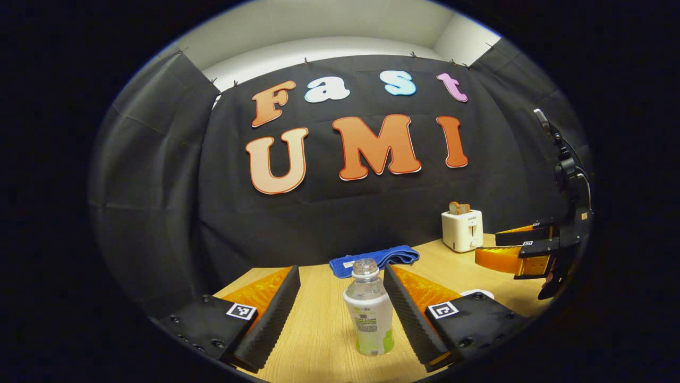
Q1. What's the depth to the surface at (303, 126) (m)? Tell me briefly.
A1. Roughly 0.663m.

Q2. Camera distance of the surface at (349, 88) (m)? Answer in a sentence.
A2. I'd say 0.666m.

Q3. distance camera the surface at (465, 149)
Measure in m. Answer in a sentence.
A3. That's 0.635m.

